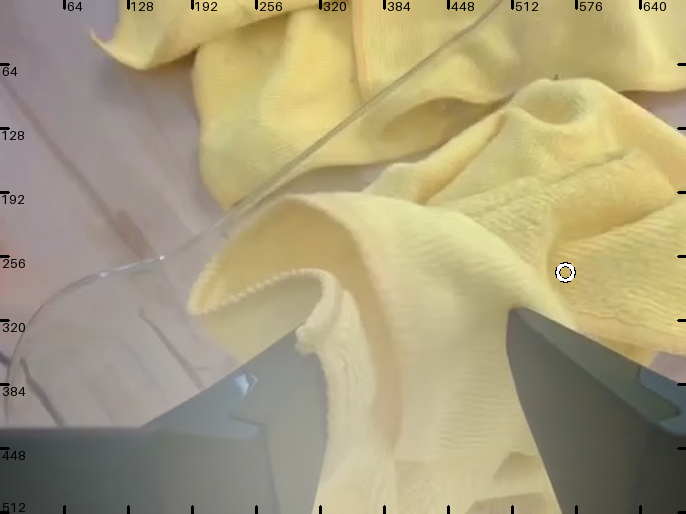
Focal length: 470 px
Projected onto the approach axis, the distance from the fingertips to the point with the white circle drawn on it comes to 0.031 m.
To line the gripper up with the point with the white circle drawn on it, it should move 0.040 m to the right and 0.003 m up.
